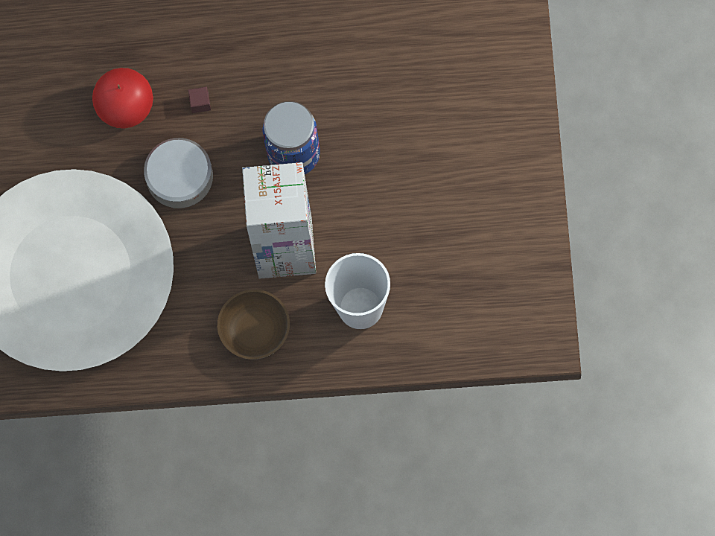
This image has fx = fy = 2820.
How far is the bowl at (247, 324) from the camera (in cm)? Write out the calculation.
Actual span: about 8.9 cm
Edges: (217, 324), (289, 324)
Span in the image = 289 - 217 = 72 px
Distance = focal length * actual span / span in the image = 2820 * 8.9 / 72 = 348.6 cm
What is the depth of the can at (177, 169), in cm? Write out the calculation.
Actual span: about 8.8 cm
Edges: (170, 139), (186, 206)
Span in the image = sqrt((186 - 170)^2 + (206 - 139)^2) = 69 px
Distance = focal length * actual span / span in the image = 2820 * 8.8 / 69 = 359.7 cm
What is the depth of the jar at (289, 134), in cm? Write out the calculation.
Actual span: about 7.7 cm
Edges: (285, 101), (294, 162)
Span in the image = sqrt((294 - 285)^2 + (162 - 101)^2) = 62 px
Distance = focal length * actual span / span in the image = 2820 * 7.7 / 62 = 350.2 cm
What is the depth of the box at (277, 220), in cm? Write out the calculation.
Actual span: about 7.6 cm
Edges: (247, 223), (310, 217)
Span in the image = sqrt((310 - 247)^2 + (223 - 217)^2) = 63 px
Distance = focal length * actual span / span in the image = 2820 * 7.6 / 63 = 340.2 cm
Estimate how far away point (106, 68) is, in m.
3.634
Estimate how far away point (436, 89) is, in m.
3.608
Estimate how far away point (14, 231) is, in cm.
356.3
